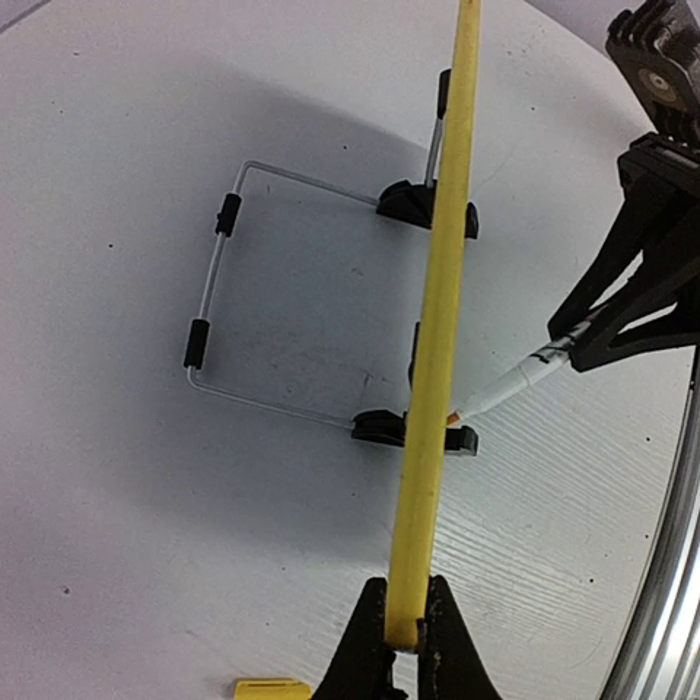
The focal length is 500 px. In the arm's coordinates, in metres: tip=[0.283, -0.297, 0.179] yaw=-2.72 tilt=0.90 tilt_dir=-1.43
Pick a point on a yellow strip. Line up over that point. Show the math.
Yellow strip: at (414, 528)
Where the gripper would land: (305, 559)
Offset right in the picture ≈ -0.011 m (as if seen from straight overhead; perspective puts the point's pixel right of the landing spot)
Offset up in the picture ≈ 0.013 m
Picture right, in the arm's axes = (cos(yaw), sin(yaw)) = (cos(-2.72), sin(-2.72)) = (-0.912, -0.409)
Picture up, in the arm's axes = (-sin(yaw), cos(yaw)) = (0.409, -0.912)
Move = offset right × picture right + offset up × picture up = -0.011 × (-0.912, -0.409) + 0.013 × (0.409, -0.912) = (0.015, -0.007) m
New position = tip + move = (0.283, -0.297) + (0.015, -0.007) = (0.298, -0.304) m
Length of the move = √(0.015² + (-0.007)²) = 0.017 m
Lined up before the move (within 0.02 m)? 0.017 < 0.02, so yes
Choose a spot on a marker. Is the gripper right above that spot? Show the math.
Marker: at (534, 368)
Where the gripper would land: (305, 559)
Offset right in the picture ≈ 0.066 m
Offset up in the picture ≈ 0.073 m
Picture right, in the arm's axes = (cos(yaw), sin(yaw)) = (cos(-2.72), sin(-2.72)) = (-0.912, -0.409)
Picture up, in the arm's axes = (-sin(yaw), cos(yaw)) = (0.409, -0.912)
Move = offset right × picture right + offset up × picture up = 0.066 × (-0.912, -0.409) + 0.073 × (0.409, -0.912) = (-0.030, -0.094) m
New position = tip + move = (0.283, -0.297) + (-0.030, -0.094) = (0.253, -0.391) m
Length of the move = √((-0.030)² + (-0.094)²) = 0.099 m
Lined up (within 0.02 m)? 0.099 ≥ 0.02, so no
